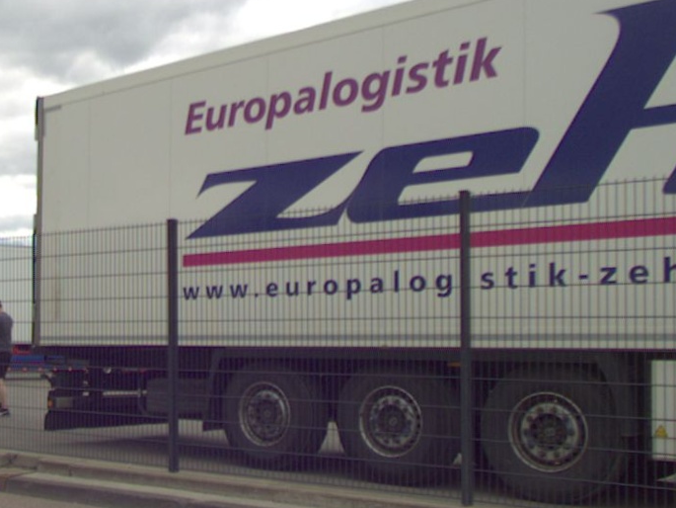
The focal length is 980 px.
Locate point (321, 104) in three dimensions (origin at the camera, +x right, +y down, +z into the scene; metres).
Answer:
(-0.17, -1.30, 9.13)

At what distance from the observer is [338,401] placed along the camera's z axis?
918 centimetres

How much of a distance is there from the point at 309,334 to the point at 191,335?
137cm

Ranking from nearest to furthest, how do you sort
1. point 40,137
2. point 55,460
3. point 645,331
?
point 645,331 < point 55,460 < point 40,137

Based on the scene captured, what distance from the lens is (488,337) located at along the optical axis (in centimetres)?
818

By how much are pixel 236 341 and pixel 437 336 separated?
2112 mm

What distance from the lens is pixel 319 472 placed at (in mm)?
9089

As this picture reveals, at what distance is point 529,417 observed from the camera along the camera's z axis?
33.5 feet

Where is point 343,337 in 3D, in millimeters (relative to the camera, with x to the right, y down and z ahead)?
(35, 707, 8862)

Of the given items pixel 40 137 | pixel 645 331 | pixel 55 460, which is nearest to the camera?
pixel 645 331

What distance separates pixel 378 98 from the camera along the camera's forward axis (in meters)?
8.83

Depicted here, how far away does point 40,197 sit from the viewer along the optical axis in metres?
11.0

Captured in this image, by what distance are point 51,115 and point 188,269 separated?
141 inches

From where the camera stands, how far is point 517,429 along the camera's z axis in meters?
9.98

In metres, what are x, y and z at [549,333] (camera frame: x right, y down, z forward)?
(1.52, 0.59, 7.92)

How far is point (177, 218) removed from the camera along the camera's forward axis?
9.92m

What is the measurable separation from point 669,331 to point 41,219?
6.69 meters

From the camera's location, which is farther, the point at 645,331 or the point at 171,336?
the point at 171,336

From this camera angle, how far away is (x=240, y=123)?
958 cm

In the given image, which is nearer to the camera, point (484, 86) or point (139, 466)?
point (484, 86)

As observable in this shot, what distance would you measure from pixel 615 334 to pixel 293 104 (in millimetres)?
3411

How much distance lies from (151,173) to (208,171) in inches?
28.9

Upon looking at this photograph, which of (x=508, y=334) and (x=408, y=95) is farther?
(x=408, y=95)
